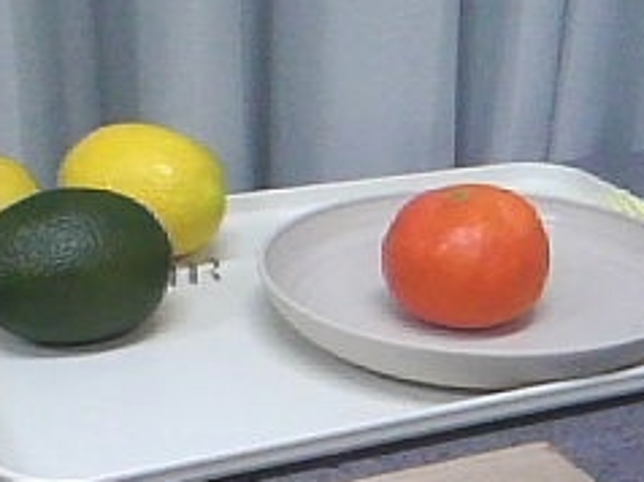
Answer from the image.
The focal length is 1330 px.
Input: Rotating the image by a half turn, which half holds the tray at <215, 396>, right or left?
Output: right
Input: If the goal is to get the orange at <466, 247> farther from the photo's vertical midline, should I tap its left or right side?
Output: left
